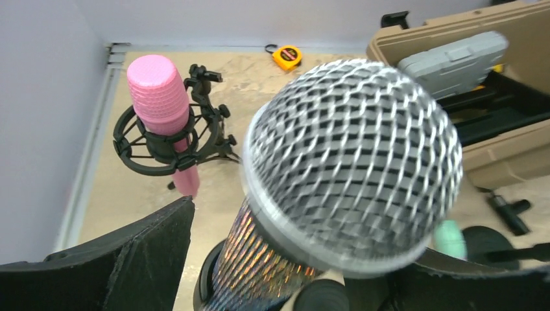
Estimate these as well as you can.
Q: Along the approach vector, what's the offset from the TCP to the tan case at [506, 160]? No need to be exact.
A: 105mm
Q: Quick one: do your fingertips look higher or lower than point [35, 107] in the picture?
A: lower
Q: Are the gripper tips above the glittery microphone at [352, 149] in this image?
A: no
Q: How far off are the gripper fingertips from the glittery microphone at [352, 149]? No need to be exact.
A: 97mm
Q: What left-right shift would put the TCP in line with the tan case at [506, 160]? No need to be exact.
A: right: 242mm
